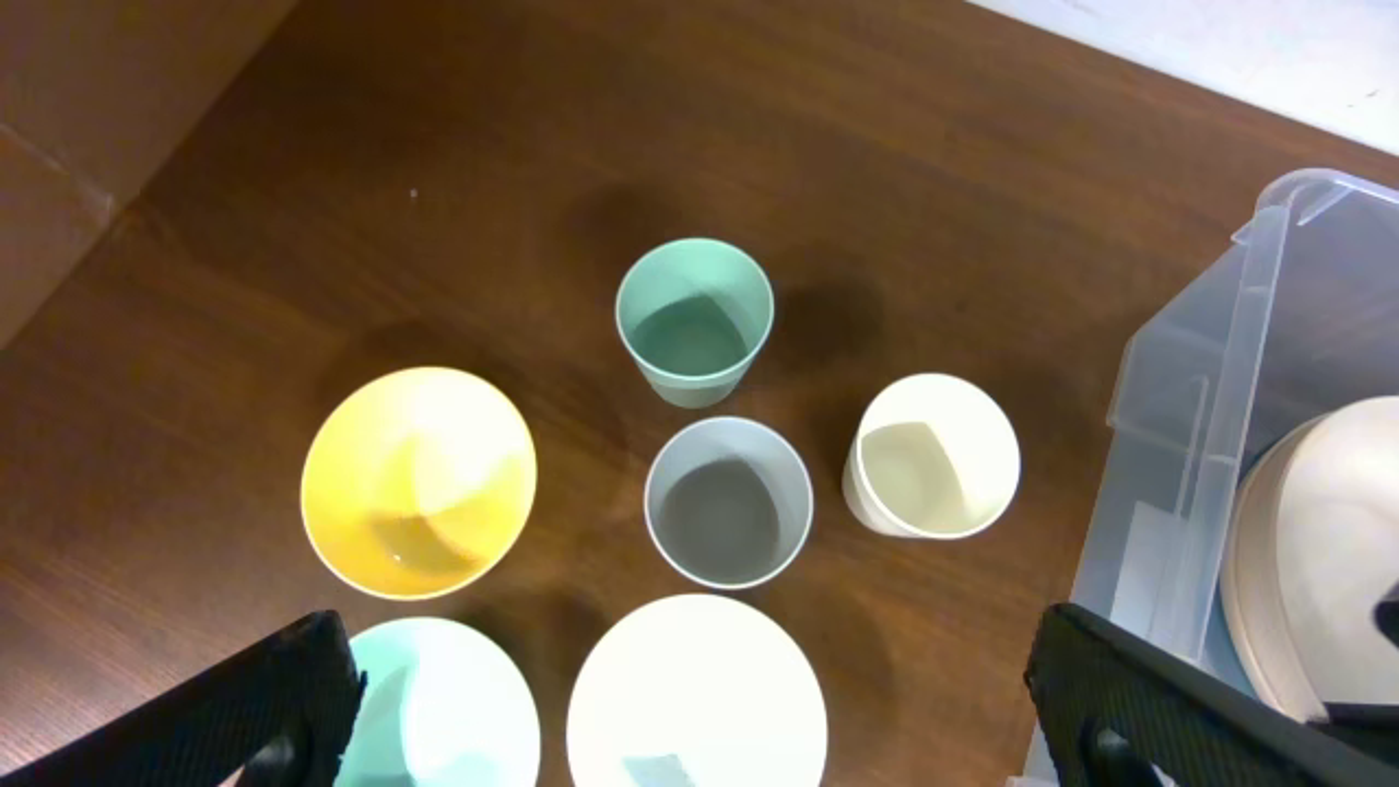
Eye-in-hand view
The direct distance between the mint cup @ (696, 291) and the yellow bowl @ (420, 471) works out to 7 inches.
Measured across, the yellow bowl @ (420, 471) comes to 5 inches.
